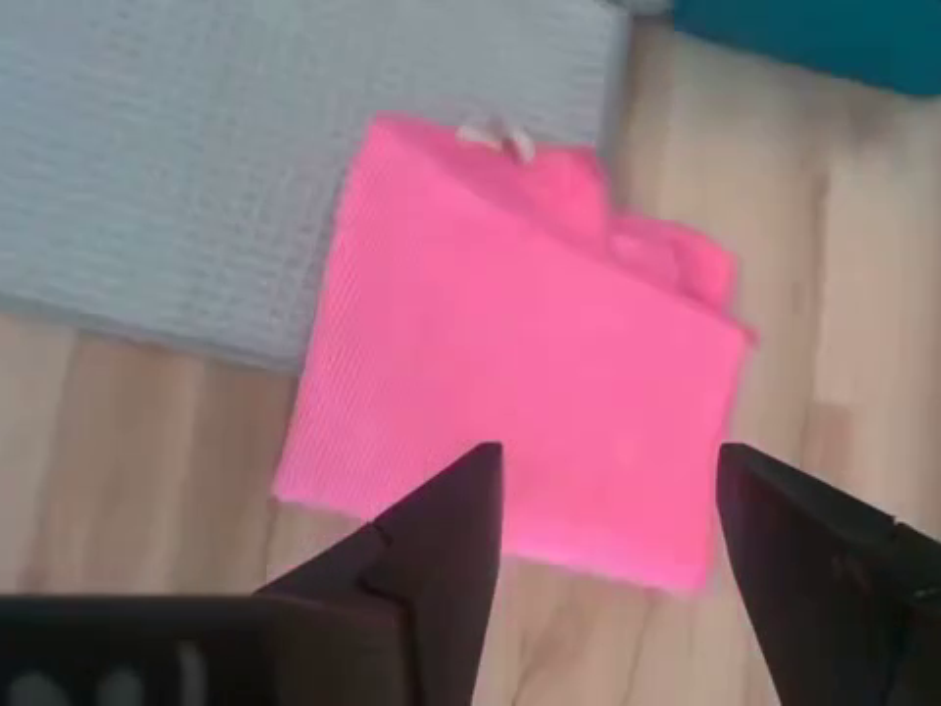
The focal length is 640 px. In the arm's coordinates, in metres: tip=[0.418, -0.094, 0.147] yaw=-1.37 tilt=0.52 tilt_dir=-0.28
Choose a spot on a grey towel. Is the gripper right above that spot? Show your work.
Grey towel: pixel (257, 159)
Where the gripper would land: (479, 439)
Error right in the image ≈ -0.089 m
Error up in the image ≈ 0.109 m
Image right, in the arm's axes = (cos(yaw), sin(yaw)) = (cos(-1.37), sin(-1.37)) = (0.199, -0.980)
Image up, in the arm's axes = (-sin(yaw), cos(yaw)) = (0.980, 0.199)
Move = error right × image right + error up × image up = -0.089 × (0.199, -0.980) + 0.109 × (0.980, 0.199) = (0.089, 0.109) m
Target = tip + move = (0.418, -0.094) + (0.089, 0.109) = (0.507, 0.015) m
Distance to move = √(0.089² + 0.109²) = 0.141 m
Lined up (within 0.02 m)? 0.141 ≥ 0.02, so no
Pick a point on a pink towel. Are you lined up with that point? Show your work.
Pink towel: pixel (518, 424)
Where the gripper would land: (479, 439)
Error right in the image ≈ 0.016 m
Error up in the image ≈ 0.006 m
Image right, in the arm's axes = (cos(yaw), sin(yaw)) = (cos(-1.37), sin(-1.37)) = (0.199, -0.980)
Image up, in the arm's axes = (-sin(yaw), cos(yaw)) = (0.980, 0.199)
Move = error right × image right + error up × image up = 0.016 × (0.199, -0.980) + 0.006 × (0.980, 0.199) = (0.009, -0.014) m
Target = tip + move = (0.418, -0.094) + (0.009, -0.014) = (0.427, -0.108) m
Distance to move = √(0.009² + (-0.014)²) = 0.017 m
Lined up (within 0.02 m)? 0.017 < 0.02, so yes
